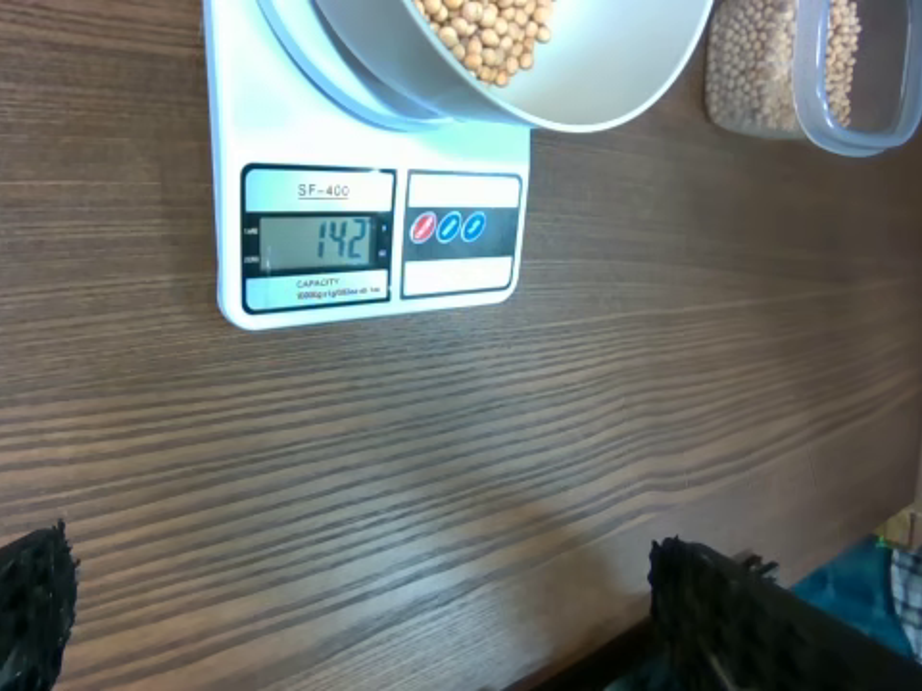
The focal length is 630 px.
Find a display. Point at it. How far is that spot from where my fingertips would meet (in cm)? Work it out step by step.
Where the fingertips would meet: pixel (372, 568), depth ≈ 9.5 cm
Display: pixel (306, 240), depth ≈ 24.1 cm
Ahead = object depth - fingertip depth = 24.1 - 9.5 = 14.6 cm
Right of the fingertips ≈ -2.7 cm
Down from the fingertips ≈ -7.5 cm
Distance = sqrt(ahead^2 + right^2 + down^2) = sqrt(14.6^2 + (-2.7)^2 + (-7.5)^2) = 16.6 cm
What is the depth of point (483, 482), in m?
0.338
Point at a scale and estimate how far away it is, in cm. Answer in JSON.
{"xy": [369, 189], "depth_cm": 25.1}
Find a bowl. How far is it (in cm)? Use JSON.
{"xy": [613, 56], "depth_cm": 23.5}
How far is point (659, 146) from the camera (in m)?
0.385
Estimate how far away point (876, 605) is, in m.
0.772
